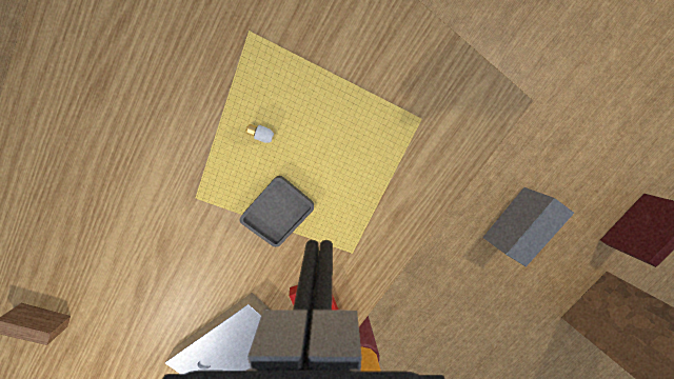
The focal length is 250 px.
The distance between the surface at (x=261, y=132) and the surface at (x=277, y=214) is 13.4 cm.
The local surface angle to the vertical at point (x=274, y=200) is 90°.
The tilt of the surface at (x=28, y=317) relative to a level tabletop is 90°.
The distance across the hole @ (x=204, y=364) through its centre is 2.3 cm.
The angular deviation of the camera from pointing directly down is 18°.
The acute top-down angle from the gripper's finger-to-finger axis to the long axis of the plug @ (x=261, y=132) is 22°.
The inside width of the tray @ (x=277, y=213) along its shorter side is 6.9 cm.
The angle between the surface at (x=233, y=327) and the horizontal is 0°.
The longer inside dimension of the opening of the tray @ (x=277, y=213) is 9.0 cm.
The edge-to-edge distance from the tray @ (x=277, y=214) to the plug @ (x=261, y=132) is 5.4 cm.
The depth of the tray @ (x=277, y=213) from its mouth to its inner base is 1.0 cm.
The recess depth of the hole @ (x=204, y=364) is 0.4 cm.
